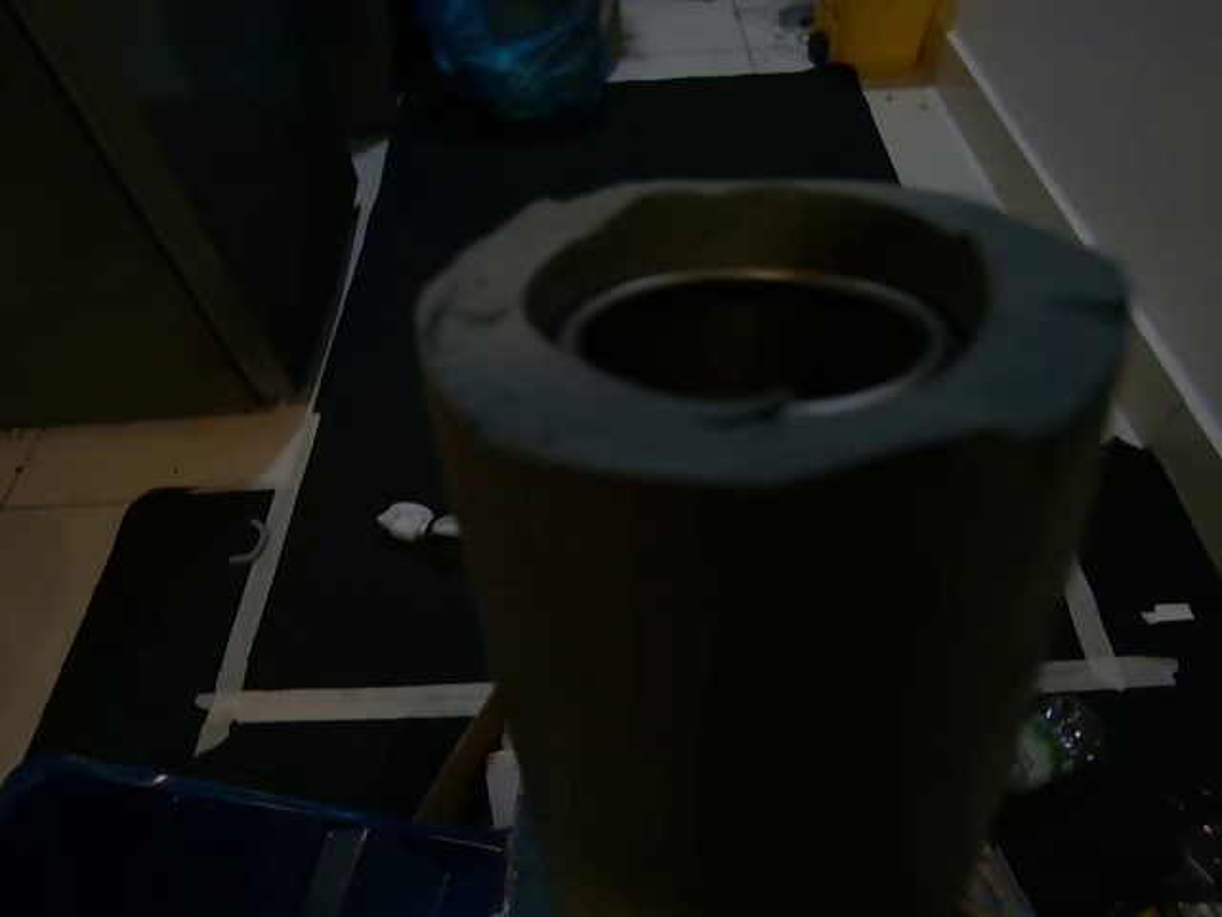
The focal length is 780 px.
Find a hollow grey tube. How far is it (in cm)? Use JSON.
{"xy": [770, 430], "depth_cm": 6.1}
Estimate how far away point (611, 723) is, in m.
0.071
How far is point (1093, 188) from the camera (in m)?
1.088
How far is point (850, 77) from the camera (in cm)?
157.1
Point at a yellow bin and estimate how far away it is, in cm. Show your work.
Location: (875, 37)
Edge pixels: (816, 36), (923, 36)
Span in pixels = 923 - 816 = 107 px
True span ~ 21.1 cm
Depth = focal length * true span / span in pixels = 780 * 21.1 / 107 = 153.8 cm
